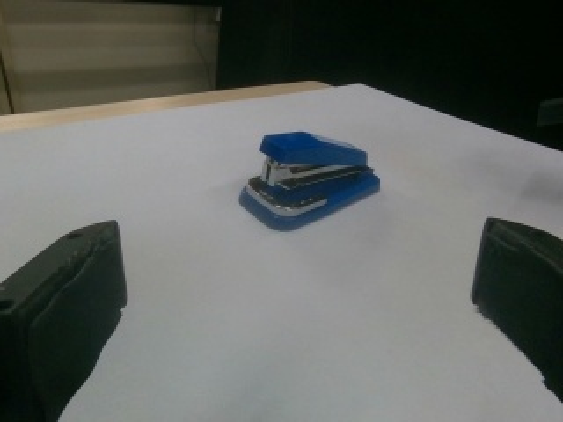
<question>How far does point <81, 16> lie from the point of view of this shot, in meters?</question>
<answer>The camera is 1.319 m from point <81, 16>.</answer>
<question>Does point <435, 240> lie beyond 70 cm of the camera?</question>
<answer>Nope.</answer>
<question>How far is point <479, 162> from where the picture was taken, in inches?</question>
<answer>Maybe 18.7 in.</answer>
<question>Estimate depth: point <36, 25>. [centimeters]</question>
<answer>That's 122.5 cm.</answer>
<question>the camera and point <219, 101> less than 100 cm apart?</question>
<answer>Yep.</answer>
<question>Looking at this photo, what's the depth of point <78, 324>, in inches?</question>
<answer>2.7 in.</answer>
